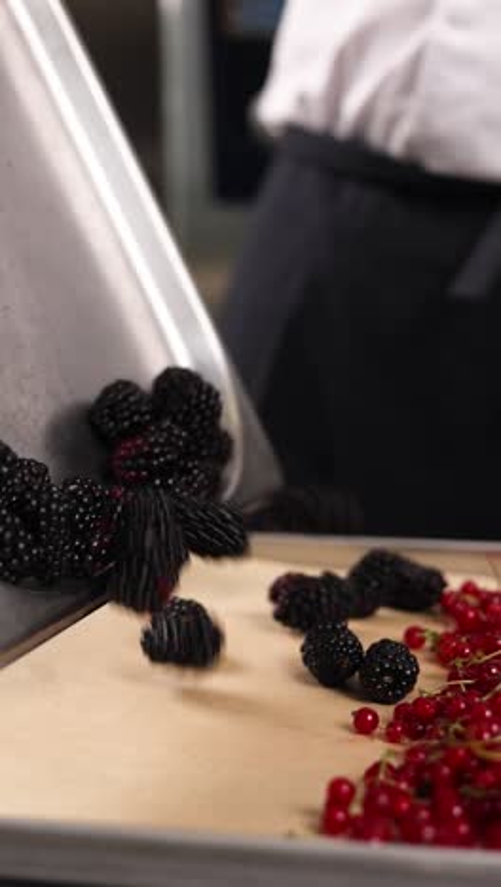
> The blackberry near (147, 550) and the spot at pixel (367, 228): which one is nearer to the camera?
The blackberry near (147, 550)
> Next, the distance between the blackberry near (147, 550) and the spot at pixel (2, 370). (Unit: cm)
7.1 cm
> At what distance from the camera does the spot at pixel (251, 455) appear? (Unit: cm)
75.0 cm
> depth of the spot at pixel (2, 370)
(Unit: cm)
63.9 cm
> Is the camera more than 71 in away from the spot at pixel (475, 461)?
Nope
